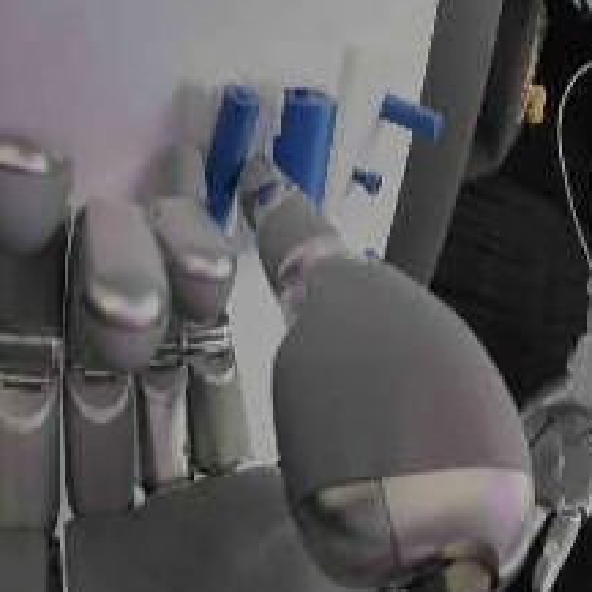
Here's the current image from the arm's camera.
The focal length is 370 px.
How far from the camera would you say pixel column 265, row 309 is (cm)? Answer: 22.9 centimeters or so.
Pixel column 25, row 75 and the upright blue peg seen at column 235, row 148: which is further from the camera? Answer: Probably the upright blue peg seen at column 235, row 148.
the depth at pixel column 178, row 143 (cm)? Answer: It's about 13.1 centimeters away.
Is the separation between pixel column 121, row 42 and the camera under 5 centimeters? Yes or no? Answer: no
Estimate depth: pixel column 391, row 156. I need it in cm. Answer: Looks like 31.2 centimeters.
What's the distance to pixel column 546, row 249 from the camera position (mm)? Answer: Pixel column 546, row 249 sits about 2212 millimeters away.
